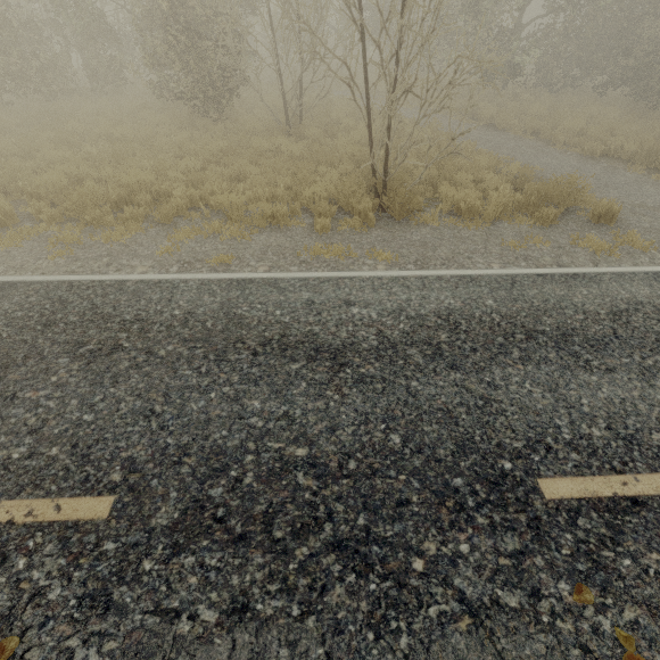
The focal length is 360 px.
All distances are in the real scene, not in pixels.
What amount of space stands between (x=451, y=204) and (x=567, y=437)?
615 cm

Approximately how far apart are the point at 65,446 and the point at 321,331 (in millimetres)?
2833

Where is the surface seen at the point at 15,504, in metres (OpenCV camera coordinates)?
(-2.48, 1.38, 2.81)

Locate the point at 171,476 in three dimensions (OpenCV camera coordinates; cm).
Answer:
(-134, 124, 303)

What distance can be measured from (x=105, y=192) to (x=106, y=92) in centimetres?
1390

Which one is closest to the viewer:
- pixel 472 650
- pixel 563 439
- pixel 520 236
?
pixel 472 650

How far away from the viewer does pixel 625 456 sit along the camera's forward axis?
3.26 m

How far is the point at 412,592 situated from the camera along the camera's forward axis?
2435 millimetres

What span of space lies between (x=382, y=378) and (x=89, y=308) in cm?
401

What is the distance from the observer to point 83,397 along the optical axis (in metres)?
3.66

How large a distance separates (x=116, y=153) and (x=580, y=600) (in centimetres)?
1303

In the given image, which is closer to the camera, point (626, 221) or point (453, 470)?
point (453, 470)

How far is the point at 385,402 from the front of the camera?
12.1 ft

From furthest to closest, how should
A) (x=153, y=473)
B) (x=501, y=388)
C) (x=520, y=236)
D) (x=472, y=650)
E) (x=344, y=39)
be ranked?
(x=344, y=39) → (x=520, y=236) → (x=501, y=388) → (x=153, y=473) → (x=472, y=650)

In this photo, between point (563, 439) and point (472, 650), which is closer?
point (472, 650)

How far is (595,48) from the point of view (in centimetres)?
1834

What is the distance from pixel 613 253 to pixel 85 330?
27.8 feet

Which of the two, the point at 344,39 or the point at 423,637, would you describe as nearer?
the point at 423,637

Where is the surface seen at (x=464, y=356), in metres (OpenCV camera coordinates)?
(1.57, 0.31, 4.24)

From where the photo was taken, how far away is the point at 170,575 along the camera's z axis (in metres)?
2.48

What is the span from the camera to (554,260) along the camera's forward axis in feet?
21.4

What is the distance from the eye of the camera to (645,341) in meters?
4.51

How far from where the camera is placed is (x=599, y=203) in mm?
8474
